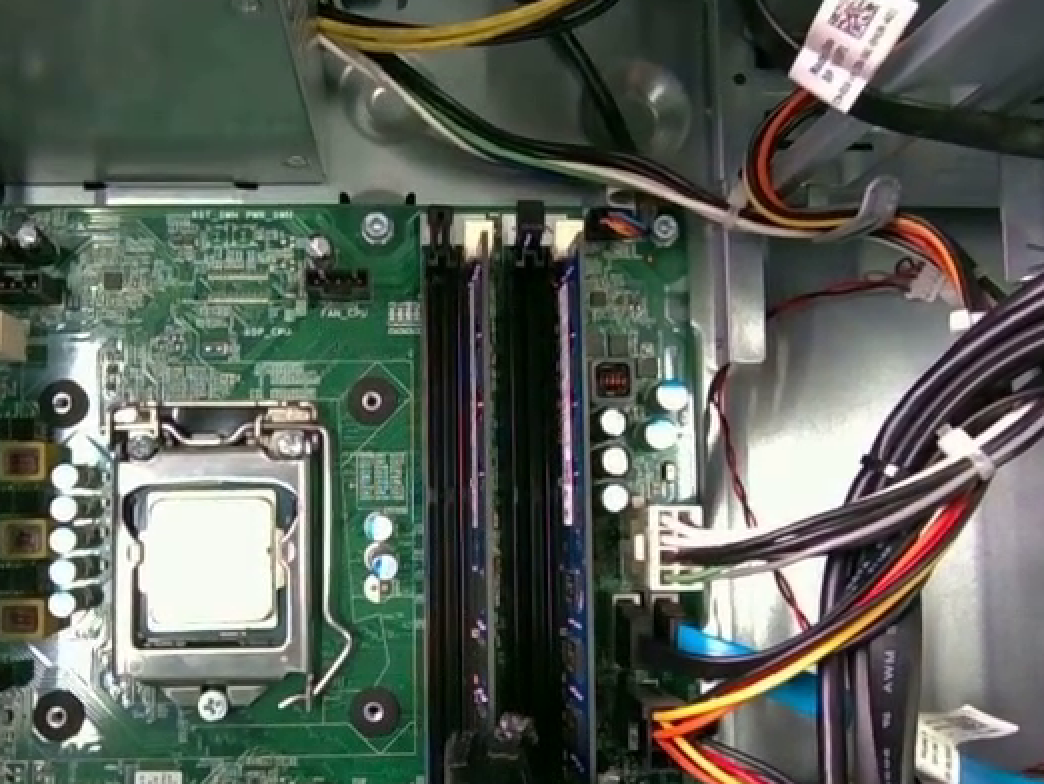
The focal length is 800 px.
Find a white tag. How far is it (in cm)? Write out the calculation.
Pixel: (859, 27)
Edges: (814, 20), (882, 59)
Apparent size = √((882 - 814)² + (59 - 20)²) = 78 px
True size ≈ 1.3 cm
Depth = focal length · true size / apparent size = 800 · 1.3 / 78 = 13.3 cm
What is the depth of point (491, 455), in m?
0.189
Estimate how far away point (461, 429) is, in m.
0.193
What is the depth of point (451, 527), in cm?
19.2
